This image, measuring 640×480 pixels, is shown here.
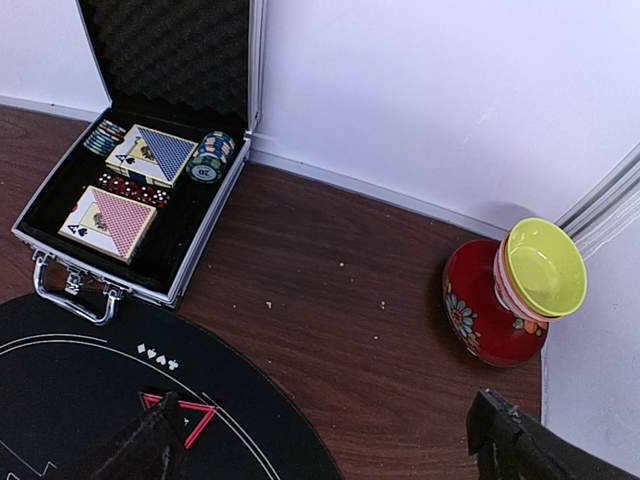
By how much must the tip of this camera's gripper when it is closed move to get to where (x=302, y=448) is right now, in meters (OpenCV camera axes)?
(-0.020, 0.121, 0.153)

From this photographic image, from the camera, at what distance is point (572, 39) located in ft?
0.70

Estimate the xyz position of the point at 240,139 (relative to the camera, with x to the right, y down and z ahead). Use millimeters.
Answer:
(-95, -110, 364)

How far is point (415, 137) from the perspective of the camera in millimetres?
364

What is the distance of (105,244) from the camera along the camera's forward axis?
0.27m

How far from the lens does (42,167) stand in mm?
323

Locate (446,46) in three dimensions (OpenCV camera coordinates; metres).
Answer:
(0.113, -0.178, 0.268)

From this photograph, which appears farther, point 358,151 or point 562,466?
point 358,151

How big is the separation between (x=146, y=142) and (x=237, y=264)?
0.588 feet

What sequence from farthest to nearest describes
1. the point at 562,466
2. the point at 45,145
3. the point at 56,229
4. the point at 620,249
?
the point at 45,145
the point at 620,249
the point at 56,229
the point at 562,466

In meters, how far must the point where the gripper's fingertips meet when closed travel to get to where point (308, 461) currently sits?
0.20

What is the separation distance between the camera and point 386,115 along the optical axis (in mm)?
348

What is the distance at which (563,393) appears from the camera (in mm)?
314

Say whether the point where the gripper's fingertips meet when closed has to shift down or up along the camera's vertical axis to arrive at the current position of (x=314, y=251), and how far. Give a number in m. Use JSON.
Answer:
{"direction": "up", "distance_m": 0.040}

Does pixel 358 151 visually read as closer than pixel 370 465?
No

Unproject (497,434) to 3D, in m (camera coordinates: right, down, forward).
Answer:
(0.048, 0.055, 0.075)

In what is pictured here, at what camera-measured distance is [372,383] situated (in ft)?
0.95

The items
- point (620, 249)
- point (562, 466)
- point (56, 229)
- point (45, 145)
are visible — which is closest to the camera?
point (562, 466)

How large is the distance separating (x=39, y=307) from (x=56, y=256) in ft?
0.19

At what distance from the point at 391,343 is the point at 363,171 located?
0.21 metres

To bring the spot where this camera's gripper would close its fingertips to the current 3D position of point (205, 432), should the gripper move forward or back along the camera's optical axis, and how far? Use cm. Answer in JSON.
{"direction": "forward", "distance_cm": 14.3}

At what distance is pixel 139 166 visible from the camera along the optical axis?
323mm

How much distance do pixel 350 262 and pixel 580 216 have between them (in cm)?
32.8

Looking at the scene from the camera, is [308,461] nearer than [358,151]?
Yes

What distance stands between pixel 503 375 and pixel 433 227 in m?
0.20

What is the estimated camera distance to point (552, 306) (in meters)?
0.31

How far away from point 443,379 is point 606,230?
0.961 feet
